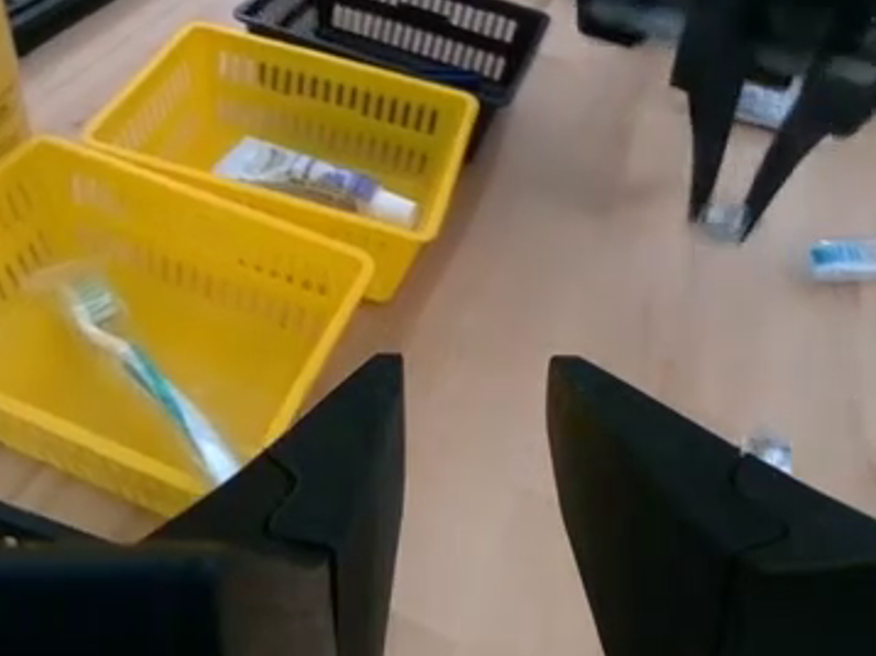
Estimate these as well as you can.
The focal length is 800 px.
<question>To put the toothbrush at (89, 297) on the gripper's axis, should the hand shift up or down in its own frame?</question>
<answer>down</answer>
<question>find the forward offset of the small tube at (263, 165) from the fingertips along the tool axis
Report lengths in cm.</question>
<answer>29.0 cm</answer>
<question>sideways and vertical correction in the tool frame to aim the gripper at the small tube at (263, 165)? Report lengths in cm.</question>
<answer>left by 8.3 cm, down by 3.5 cm</answer>
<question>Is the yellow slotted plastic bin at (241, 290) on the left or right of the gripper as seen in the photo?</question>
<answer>left</answer>
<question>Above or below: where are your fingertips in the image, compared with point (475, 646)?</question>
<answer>above</answer>
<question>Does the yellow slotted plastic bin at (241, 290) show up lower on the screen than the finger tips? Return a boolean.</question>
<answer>false</answer>
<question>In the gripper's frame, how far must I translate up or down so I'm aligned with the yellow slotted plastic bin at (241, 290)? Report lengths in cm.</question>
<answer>down by 7.0 cm</answer>
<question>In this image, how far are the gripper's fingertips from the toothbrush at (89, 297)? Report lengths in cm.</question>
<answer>24.7 cm</answer>
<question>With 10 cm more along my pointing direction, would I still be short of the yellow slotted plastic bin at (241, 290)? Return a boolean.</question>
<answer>true</answer>
